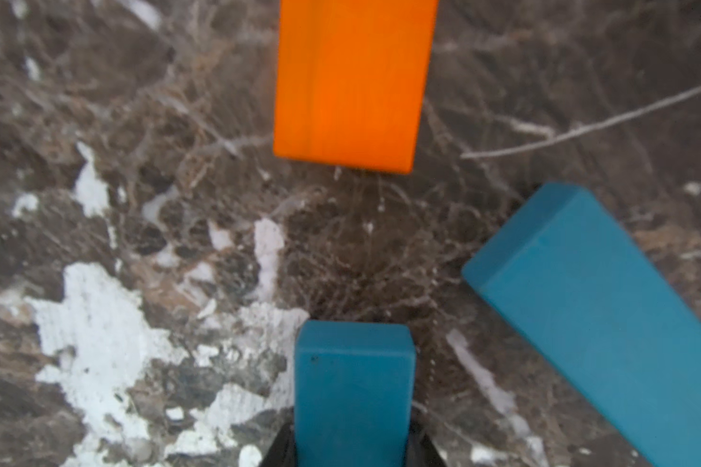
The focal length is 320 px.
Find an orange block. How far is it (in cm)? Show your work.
Location: (357, 21)
Edges: (277, 65), (426, 73)
Apparent span = sqrt((426 - 277)**2 + (73 - 65)**2) = 149 px
True span ~ 2.8 cm
Depth = focal length * true span / apparent span = 320 * 2.8 / 149 = 6.0 cm
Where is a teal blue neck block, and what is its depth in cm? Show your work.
Location: (354, 359)
Edges: (295, 431), (407, 435)
Apparent span = sqrt((407 - 295)**2 + (435 - 431)**2) = 112 px
True span ~ 2.7 cm
Depth = focal length * true span / apparent span = 320 * 2.7 / 112 = 7.7 cm
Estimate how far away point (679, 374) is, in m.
0.076
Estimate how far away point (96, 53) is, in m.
0.073
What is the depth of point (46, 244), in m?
0.086
